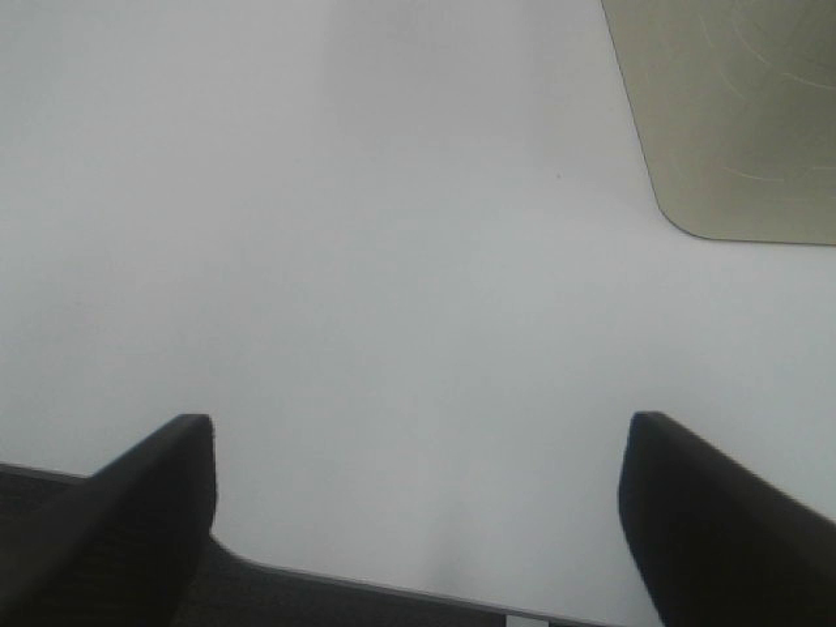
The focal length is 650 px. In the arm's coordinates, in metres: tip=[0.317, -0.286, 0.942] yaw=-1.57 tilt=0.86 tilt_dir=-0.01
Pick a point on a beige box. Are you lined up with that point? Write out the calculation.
Beige box: pixel (745, 118)
Going straight down, the gripper lands at: (398, 573)
Offset right in the picture ~ 0.177 m
Offset up in the picture ~ 0.212 m
Picture right, in the arm's axes = (cos(yaw), sin(yaw)) = (cos(-1.57), sin(-1.57)) = (0.001, -1.000)
Picture up, in the arm's axes = (-sin(yaw), cos(yaw)) = (1.000, 0.001)
Move = offset right * picture right + offset up * picture up = 0.177 * (0.001, -1.000) + 0.212 * (1.000, 0.001) = (0.212, -0.177) m
Target = tip + move = (0.317, -0.286) + (0.212, -0.177) = (0.529, -0.463) m
Length of the move = sqrt(0.212**2 + (-0.177)**2) = 0.276 m
Lined up (within 0.02 m)? 0.276 >= 0.02, so no
